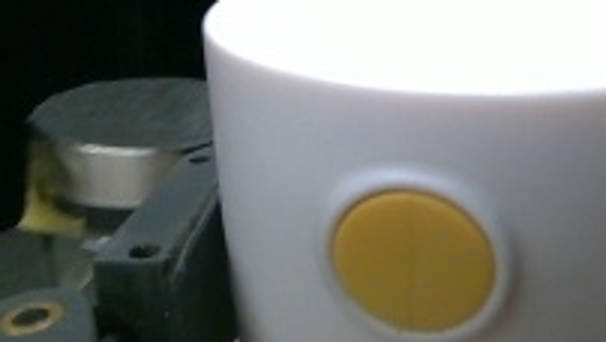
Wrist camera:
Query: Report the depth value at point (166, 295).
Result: approx. 6.9cm
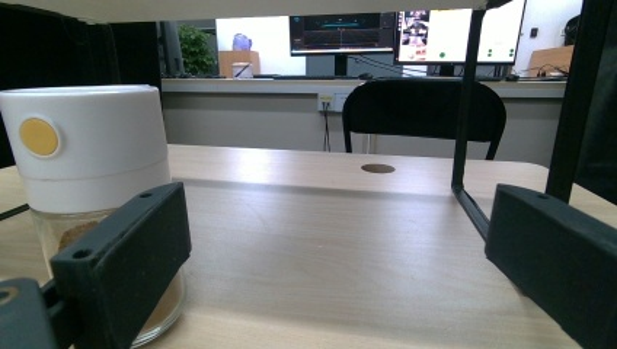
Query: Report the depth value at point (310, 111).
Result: approx. 157.1cm
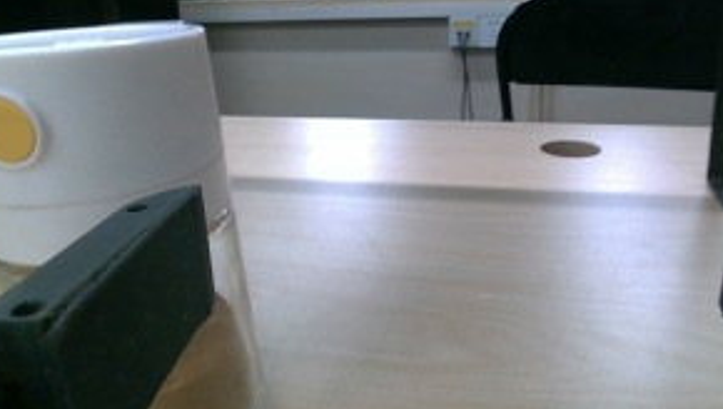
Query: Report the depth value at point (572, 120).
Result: approx. 142.5cm
